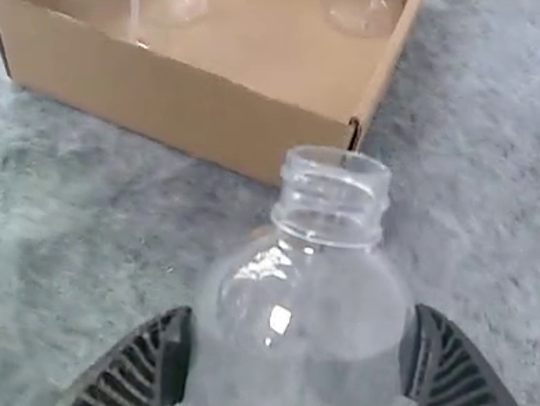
For this photo, is point (46, 362) or point (446, 336) closer to the camera? -> point (446, 336)
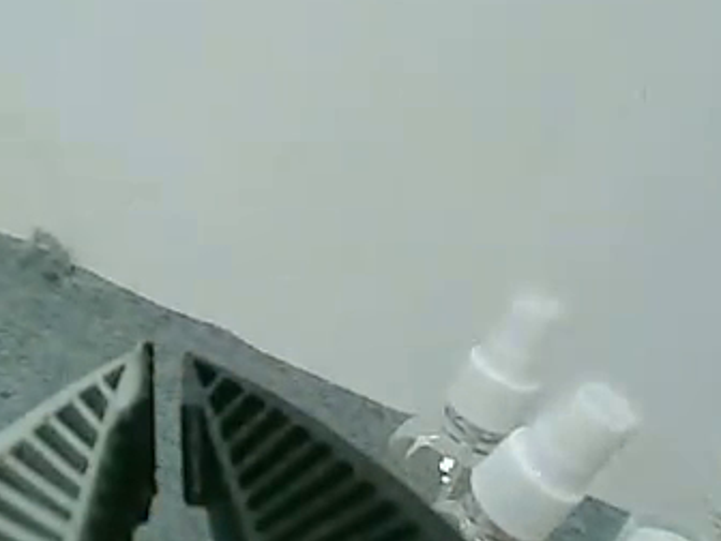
For this photo, is point (292, 329) or point (280, 490) closer to the camera? -> point (280, 490)
